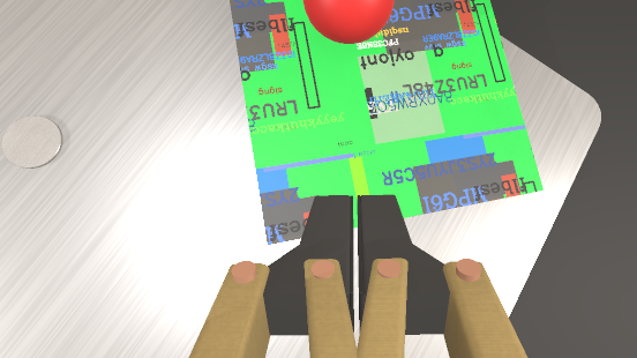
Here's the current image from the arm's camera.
1. How much more forward travel do the fingers need to be level with the book near (388, 89) in m?
0.099
2. What's the planar correction from the current tool axis to pixel (587, 30) in m? Use signs: + is right and down.
(0.139, -0.010)
3. Compute the distance along the gripper's forward axis from the finger tips to the coin near (31, 142). Give it in m.
0.077
4. gripper pushed 0.09m where it points... still short of pixel (587, 30)? (yes/no)
yes
